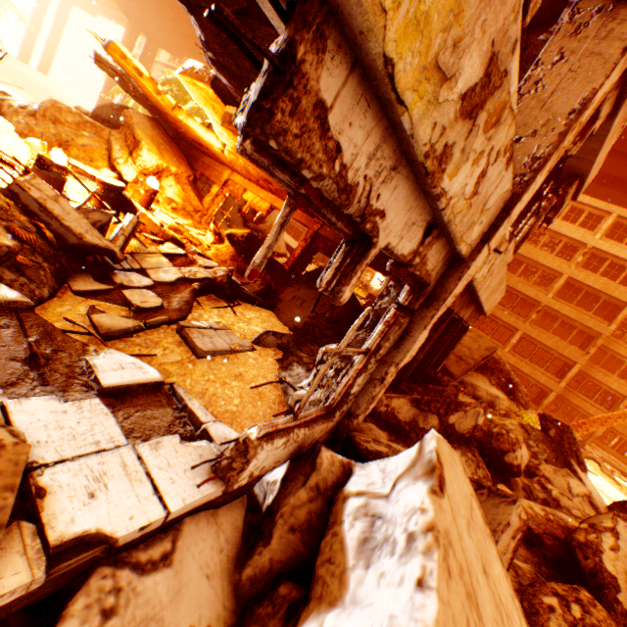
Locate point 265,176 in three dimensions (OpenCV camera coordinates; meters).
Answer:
(-1.45, -4.10, 9.40)

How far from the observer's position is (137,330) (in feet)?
13.5

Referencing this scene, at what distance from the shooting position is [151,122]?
12039mm

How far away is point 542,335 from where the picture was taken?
28.0 meters

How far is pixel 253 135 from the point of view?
929 millimetres

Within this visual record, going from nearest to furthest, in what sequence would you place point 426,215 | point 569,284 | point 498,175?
point 426,215 < point 498,175 < point 569,284

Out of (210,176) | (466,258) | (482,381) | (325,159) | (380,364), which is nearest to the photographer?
(325,159)

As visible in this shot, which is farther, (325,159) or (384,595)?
(384,595)

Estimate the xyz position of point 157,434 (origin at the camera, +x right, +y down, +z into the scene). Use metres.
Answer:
(-1.18, 0.91, 2.37)

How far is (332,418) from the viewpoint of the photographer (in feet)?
10.5

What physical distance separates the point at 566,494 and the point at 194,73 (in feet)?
36.8

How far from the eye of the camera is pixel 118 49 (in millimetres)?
8391

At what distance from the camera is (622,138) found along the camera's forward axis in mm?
16734

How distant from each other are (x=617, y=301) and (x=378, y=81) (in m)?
35.1

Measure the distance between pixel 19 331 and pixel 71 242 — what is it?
90.3 inches

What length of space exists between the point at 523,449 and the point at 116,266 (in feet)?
25.3

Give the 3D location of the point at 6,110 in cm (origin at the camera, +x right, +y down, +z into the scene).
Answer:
(-928, -614, 948)

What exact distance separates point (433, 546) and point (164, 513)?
1.53 m

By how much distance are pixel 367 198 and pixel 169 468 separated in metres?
2.09

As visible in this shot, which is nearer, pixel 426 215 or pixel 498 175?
pixel 426 215

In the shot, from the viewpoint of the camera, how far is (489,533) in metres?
2.28

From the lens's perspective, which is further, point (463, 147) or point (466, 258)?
point (466, 258)

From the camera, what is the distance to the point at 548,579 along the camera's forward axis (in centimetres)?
382
